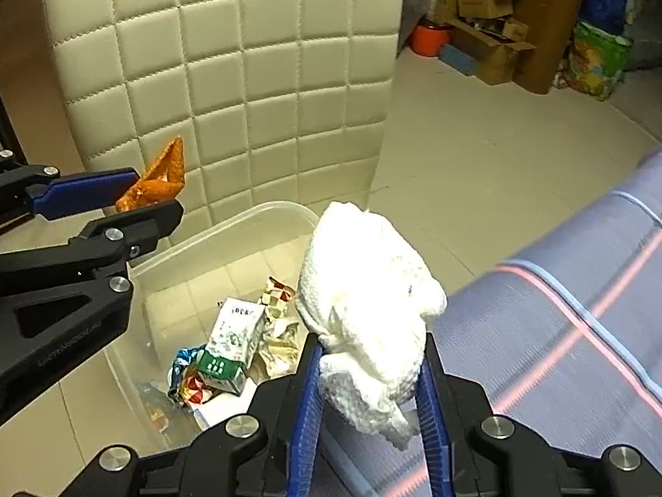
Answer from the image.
If columns are counted from the image's left edge, is the crumpled white tissue's column number minus the peel's negative or positive? Format: JSON
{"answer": "positive"}
Suppose the image were accidentally flipped horizontally. Would the crumpled white tissue then show up to the right or left of the peel? Format: JSON
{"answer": "left"}
A robot reported the crumpled white tissue as the more distant object compared with the peel. Was that report accurate? Format: JSON
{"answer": "no"}
With y growing downward, would a filter keeping objects whose y is smaller than the y of the peel keep the crumpled white tissue? Format: JSON
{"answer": "no"}
